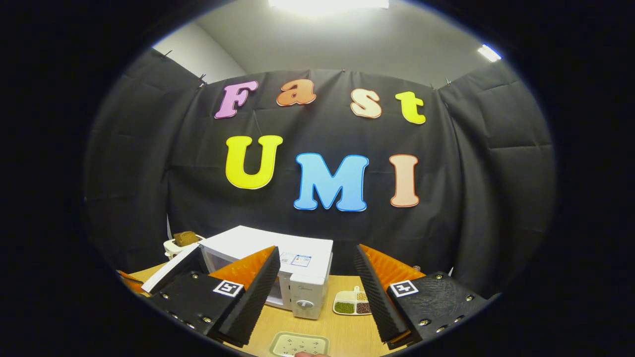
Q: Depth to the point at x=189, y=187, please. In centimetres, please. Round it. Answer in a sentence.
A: The distance between the lens and the point at x=189, y=187 is 71 cm.
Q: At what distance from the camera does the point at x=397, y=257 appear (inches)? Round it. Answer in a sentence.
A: The point at x=397, y=257 is at a depth of 26 in.
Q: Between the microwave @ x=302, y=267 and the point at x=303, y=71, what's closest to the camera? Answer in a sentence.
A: From the camera's viewpoint, the closer of the microwave @ x=302, y=267 and the point at x=303, y=71 is the microwave @ x=302, y=267.
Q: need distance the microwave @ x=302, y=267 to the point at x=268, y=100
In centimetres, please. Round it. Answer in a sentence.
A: Going straight from the microwave @ x=302, y=267 to the point at x=268, y=100 covers 90 cm.
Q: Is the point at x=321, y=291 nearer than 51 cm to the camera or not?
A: yes
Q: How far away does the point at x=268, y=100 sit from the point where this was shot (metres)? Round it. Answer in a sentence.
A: Measured from the camera, the point at x=268, y=100 is 0.75 m away.
